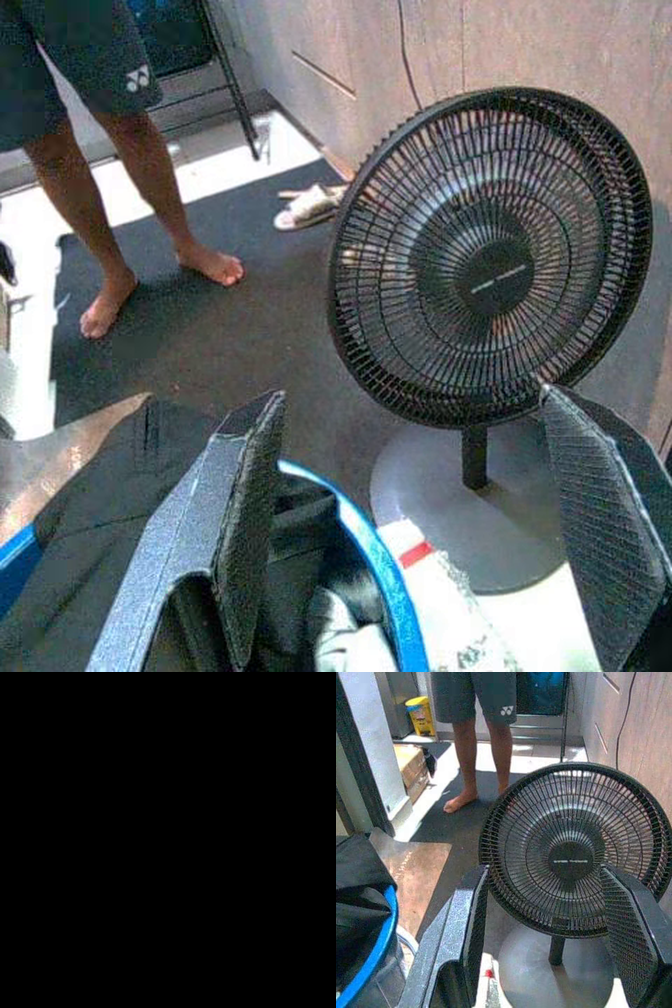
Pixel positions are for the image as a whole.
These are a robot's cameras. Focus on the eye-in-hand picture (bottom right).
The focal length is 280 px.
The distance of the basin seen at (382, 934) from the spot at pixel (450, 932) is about 28.7cm.
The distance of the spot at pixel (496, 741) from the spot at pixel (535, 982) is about 97.7cm.
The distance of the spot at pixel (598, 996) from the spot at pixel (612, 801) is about 56.8cm.
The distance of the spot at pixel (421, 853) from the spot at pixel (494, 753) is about 56.6cm.
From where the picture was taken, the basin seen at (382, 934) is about 32.3cm away.
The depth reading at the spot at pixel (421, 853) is 115.8cm.
